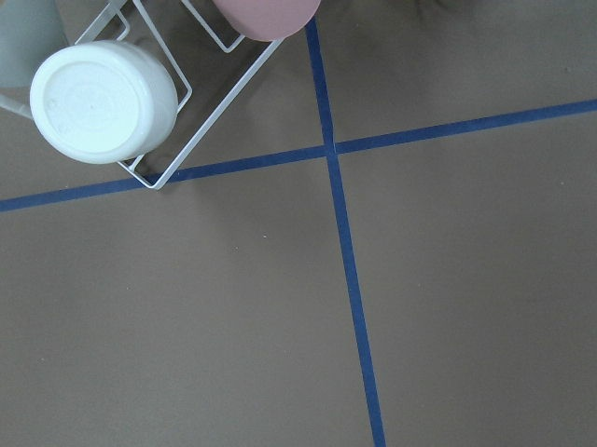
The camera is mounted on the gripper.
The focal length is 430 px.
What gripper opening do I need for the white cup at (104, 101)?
~80 mm.
